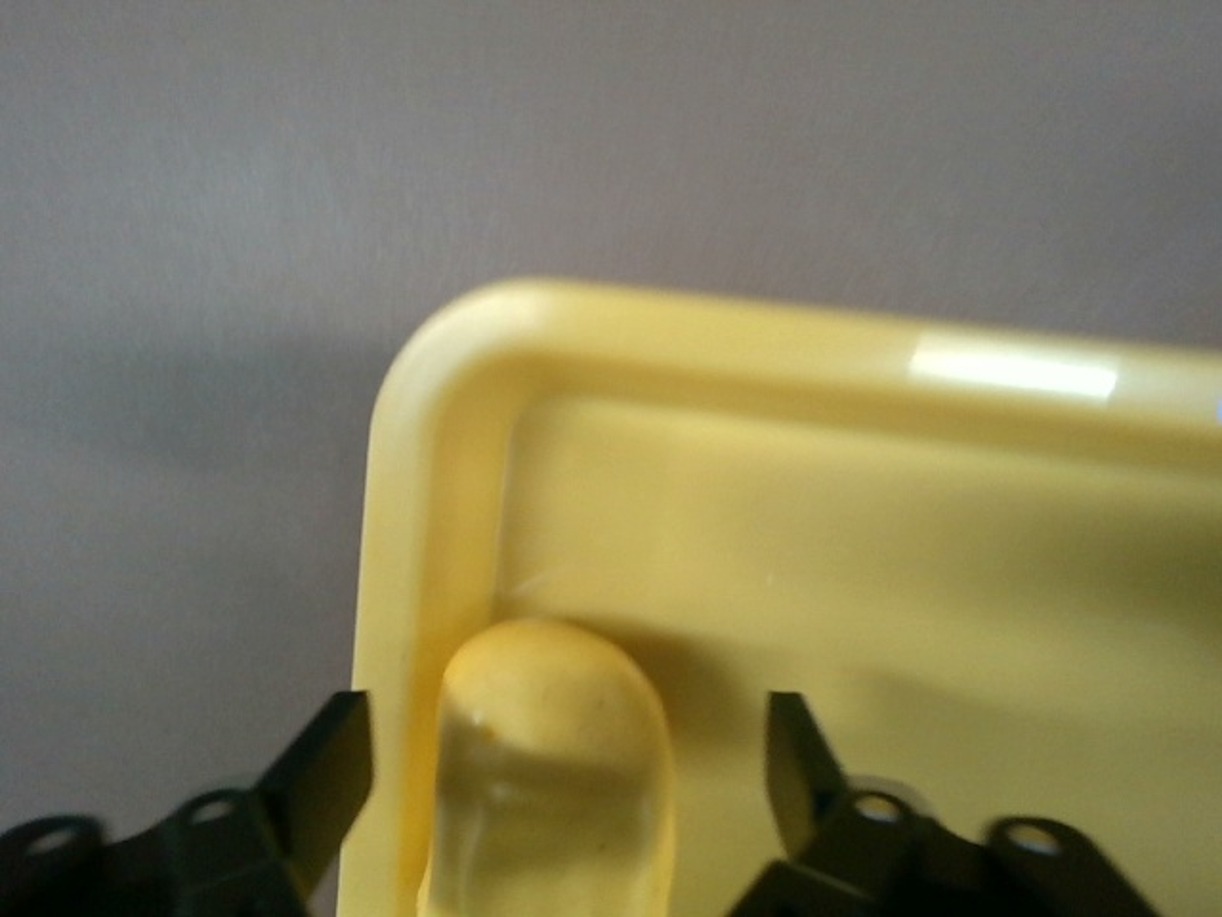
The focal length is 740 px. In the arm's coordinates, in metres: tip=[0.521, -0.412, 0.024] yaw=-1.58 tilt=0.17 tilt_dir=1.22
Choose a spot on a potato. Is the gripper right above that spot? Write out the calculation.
Potato: at (556, 765)
Where the gripper would land: (570, 746)
Gap right in the image ≈ -0.001 m
Gap up in the image ≈ 0.000 m
Image right, in the arm's axes = (cos(yaw), sin(yaw)) = (cos(-1.58), sin(-1.58)) = (-0.009, -1.000)
Image up, in the arm's axes = (-sin(yaw), cos(yaw)) = (1.000, -0.009)
Move = gap right · image right + gap up · image up = -0.001 · (-0.009, -1.000) + 0.000 · (1.000, -0.009) = (0.000, 0.001) m
Target = tip + move = (0.521, -0.412) + (0.000, 0.001) = (0.521, -0.411) m
Length of the move = √(0.000² + 0.001²) = 0.001 m
Lined up (within 0.02 m)? 0.001 < 0.02, so yes
